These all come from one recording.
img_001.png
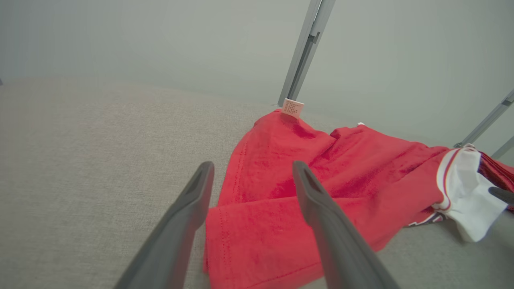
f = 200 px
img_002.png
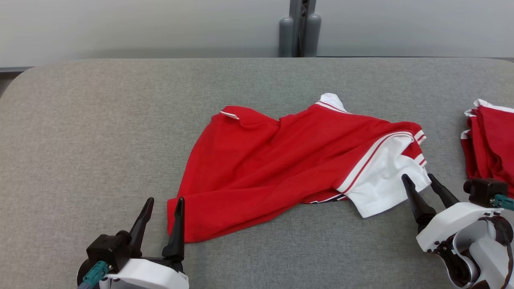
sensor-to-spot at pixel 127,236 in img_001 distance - 15.4 centimeters.
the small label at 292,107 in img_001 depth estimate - 26.4 centimeters.
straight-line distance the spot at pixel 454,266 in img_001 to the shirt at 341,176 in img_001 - 15.3 centimeters.
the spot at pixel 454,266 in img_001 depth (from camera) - 20.1 centimeters.
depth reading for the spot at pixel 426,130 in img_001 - 90.3 centimeters.
